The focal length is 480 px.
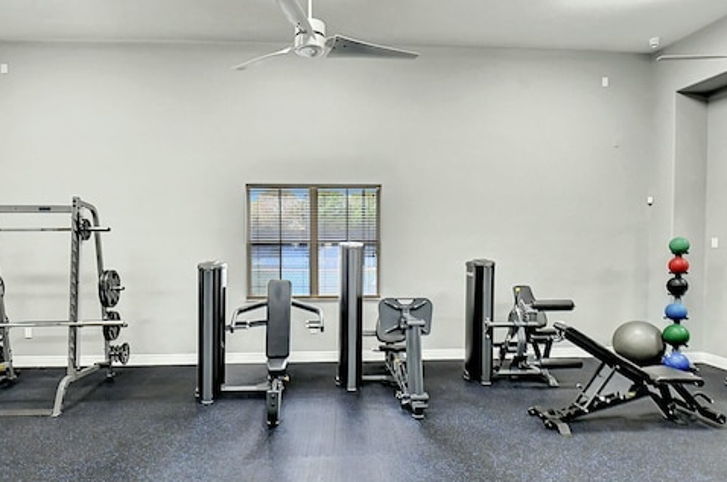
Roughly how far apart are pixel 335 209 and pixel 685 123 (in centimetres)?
394

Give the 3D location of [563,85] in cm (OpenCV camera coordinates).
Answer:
(223, -174, 568)

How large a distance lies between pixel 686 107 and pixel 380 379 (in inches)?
176

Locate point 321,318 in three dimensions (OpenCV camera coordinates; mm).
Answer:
(-378, 689, 4239)

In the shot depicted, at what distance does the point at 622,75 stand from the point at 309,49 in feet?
14.2

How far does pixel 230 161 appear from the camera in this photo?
204 inches

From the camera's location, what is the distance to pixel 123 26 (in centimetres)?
473

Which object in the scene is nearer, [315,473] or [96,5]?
[315,473]

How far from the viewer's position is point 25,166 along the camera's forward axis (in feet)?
16.2

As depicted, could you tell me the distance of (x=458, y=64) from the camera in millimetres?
5523

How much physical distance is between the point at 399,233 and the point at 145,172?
2826 millimetres

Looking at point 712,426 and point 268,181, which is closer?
point 712,426

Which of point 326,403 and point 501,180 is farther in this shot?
point 501,180

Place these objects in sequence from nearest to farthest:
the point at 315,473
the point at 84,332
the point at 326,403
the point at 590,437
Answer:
1. the point at 315,473
2. the point at 590,437
3. the point at 326,403
4. the point at 84,332

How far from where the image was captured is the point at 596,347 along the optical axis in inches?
140

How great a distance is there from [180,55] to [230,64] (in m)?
0.53

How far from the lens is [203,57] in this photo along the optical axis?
5.17m

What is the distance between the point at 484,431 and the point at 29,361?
15.3ft

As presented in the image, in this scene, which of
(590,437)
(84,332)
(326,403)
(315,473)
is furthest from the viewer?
(84,332)

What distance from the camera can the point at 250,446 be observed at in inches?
121

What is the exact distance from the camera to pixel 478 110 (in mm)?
5539

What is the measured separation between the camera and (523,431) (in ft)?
11.4

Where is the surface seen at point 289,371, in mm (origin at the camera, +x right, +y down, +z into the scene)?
(-767, 1348, 4882)
